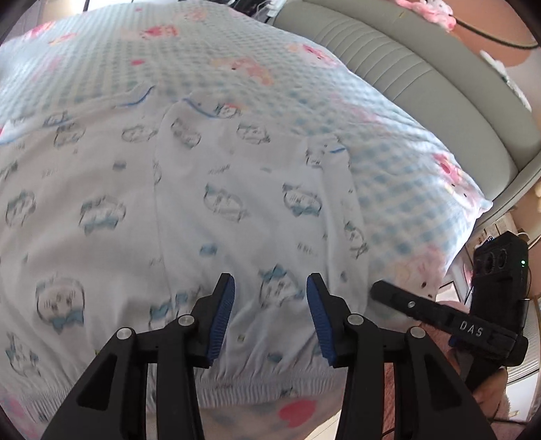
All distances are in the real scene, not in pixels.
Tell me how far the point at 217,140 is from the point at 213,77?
21.7cm

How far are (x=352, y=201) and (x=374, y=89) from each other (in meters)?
0.516

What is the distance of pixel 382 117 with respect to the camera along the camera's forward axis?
43.4 cm

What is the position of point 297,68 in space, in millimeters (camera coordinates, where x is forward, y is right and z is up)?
(472, 73, 405)

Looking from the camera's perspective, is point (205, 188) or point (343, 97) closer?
point (205, 188)

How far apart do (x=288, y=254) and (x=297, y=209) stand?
49 millimetres

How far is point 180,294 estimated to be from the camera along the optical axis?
121 mm

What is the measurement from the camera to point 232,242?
157 mm

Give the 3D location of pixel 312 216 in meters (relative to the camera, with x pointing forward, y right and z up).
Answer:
(0.203, 0.040, 0.004)

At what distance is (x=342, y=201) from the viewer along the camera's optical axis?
0.239 m

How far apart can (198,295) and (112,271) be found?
0.196 ft

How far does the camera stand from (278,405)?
0.115 meters

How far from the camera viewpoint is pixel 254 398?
110 millimetres

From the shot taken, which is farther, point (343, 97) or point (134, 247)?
point (343, 97)

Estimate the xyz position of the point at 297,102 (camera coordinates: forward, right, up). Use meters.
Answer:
(0.396, 0.055, 0.241)

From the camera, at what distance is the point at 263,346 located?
12.8 centimetres

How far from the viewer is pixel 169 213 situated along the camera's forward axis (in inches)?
5.96

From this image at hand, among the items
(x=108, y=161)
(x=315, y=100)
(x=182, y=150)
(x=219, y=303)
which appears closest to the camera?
(x=219, y=303)

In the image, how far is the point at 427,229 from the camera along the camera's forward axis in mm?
252

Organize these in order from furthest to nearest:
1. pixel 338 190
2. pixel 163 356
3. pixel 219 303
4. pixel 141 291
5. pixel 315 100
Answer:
pixel 315 100
pixel 338 190
pixel 141 291
pixel 219 303
pixel 163 356

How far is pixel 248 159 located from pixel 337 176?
0.121 m

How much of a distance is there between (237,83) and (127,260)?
372mm

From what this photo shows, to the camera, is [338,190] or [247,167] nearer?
[247,167]
